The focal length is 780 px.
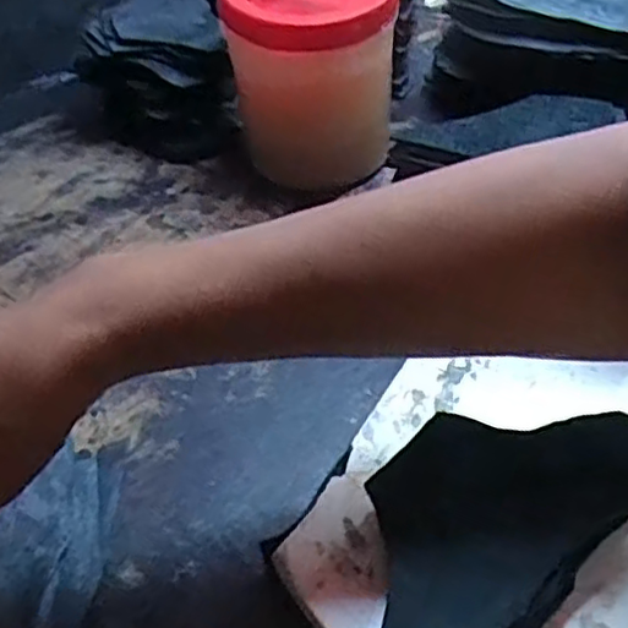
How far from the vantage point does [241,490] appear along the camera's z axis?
392 millimetres

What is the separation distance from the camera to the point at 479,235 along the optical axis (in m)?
0.27

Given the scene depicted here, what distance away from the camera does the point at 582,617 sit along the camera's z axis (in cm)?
30.6

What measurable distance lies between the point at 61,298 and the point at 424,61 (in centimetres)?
52.8

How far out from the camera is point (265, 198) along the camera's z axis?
562 millimetres

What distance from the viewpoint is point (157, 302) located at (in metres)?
0.28

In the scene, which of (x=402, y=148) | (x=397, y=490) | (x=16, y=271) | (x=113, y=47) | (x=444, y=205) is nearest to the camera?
(x=444, y=205)

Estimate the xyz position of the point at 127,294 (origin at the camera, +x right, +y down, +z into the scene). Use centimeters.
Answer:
(-6.6, -0.7, 27.8)

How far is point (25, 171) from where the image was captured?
0.63 meters

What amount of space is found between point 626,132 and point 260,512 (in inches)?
9.27

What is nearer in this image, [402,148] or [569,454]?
[569,454]

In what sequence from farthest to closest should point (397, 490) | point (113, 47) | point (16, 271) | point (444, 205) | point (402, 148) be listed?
point (113, 47) > point (16, 271) > point (402, 148) > point (397, 490) > point (444, 205)

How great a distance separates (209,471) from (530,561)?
0.17 metres

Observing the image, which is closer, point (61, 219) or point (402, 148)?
point (402, 148)

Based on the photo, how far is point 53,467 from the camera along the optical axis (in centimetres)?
39.9

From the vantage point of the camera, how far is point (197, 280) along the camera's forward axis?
276mm

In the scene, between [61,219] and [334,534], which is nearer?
[334,534]

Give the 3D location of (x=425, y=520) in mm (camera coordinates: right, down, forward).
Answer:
(45, 83, 314)

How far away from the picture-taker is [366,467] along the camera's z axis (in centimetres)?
36.9

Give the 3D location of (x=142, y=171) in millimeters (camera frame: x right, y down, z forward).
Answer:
(-134, -111, 614)

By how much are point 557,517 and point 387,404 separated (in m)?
0.11

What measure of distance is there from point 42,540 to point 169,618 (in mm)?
70

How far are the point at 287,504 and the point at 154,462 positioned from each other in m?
0.08
